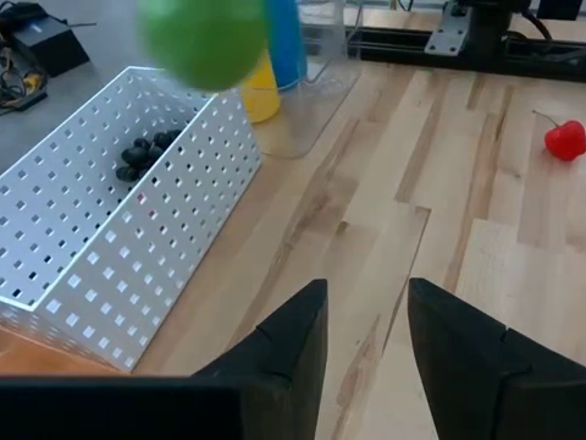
Query: how far between the spot at [198, 213] and the spot at [574, 308]
Report lengths in centimetres.
Result: 35.5 cm
Query: Report the depth value at the spot at [512, 353]. Report lengths in centimetres.
Result: Roughly 6.1 cm from the viewpoint.
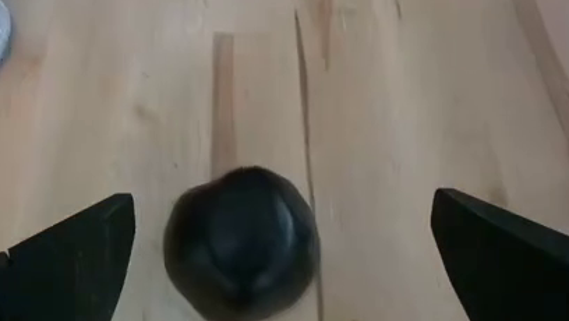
Query: how far between the dark round fruit at [239, 257] and the spot at [301, 172]
Report lengths in centimetres.
Result: 7.2 cm
Query: Report the depth value at the dark round fruit at [239, 257]. Report lengths in centimetres.
Result: Roughly 14.3 cm from the viewpoint.
